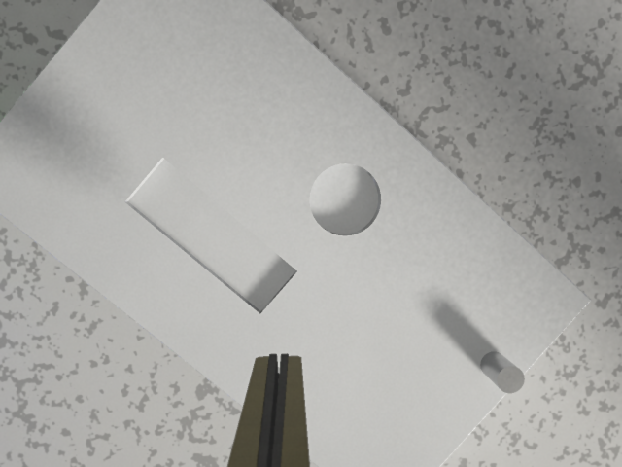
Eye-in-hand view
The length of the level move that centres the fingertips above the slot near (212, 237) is 0.032 m.
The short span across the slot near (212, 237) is 0.016 m.
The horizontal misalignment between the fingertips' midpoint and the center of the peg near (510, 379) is 0.065 m.
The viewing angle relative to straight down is 7°.
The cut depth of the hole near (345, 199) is 0.005 m.
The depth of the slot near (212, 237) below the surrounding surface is 0.003 m.
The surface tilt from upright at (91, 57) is 90°.
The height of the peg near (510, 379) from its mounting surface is 0.012 m.
